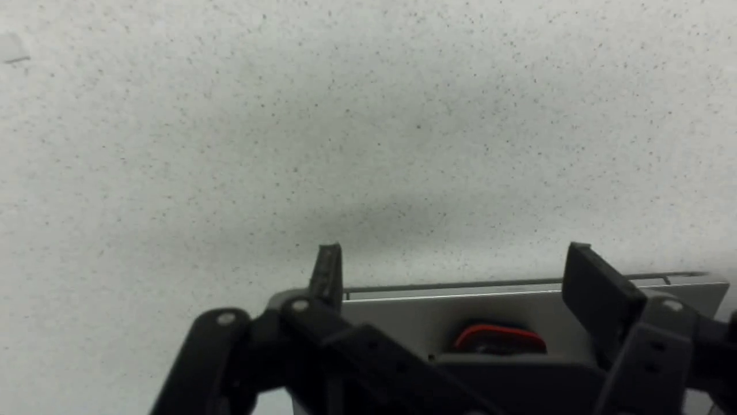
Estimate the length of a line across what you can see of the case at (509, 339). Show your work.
Physical size ≈ 6.9 cm
Endpoints: (456, 337), (545, 342)
Size in pixels = sqrt((545 - 456)^2 + (342 - 337)^2) = 89 px
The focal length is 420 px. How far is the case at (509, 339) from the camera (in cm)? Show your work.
Depth = focal length * physical size / size in pixels = 420 * 6.9 / 89 = 32.6 cm
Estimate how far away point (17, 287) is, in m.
0.319
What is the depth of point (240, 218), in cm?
30.6
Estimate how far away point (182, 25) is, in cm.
24.6
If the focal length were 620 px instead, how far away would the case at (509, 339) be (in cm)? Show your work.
Depth = focal length * physical size / size in pixels = 620 * 6.9 / 89 = 48.1 cm
